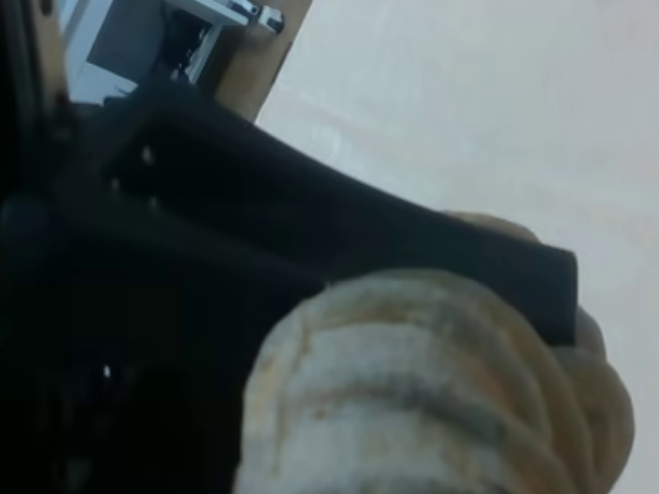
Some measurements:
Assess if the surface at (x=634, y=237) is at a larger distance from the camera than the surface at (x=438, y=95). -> no
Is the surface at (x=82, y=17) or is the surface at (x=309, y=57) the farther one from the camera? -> the surface at (x=82, y=17)
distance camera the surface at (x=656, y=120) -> 43.5cm
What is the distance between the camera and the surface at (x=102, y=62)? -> 366.7cm
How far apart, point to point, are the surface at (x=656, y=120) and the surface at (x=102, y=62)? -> 339.6cm
